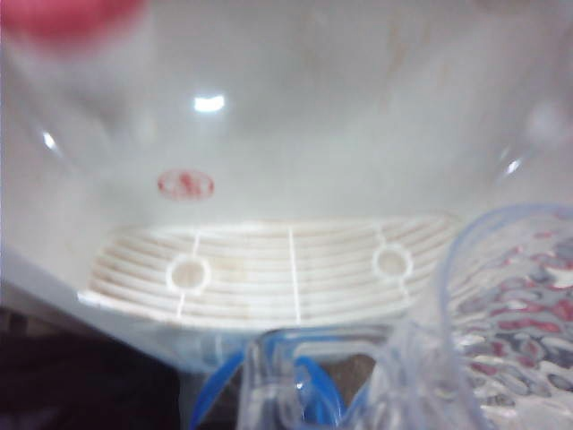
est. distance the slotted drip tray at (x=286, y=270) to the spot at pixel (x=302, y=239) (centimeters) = 2.1
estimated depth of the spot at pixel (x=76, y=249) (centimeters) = 20.6
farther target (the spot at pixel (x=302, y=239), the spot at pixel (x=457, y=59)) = spot at pixel (x=302, y=239)
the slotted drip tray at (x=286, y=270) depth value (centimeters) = 23.7
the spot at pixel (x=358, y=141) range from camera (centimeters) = 17.4
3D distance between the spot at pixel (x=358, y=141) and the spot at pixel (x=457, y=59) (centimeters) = 5.1
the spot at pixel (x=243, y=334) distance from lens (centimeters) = 23.3
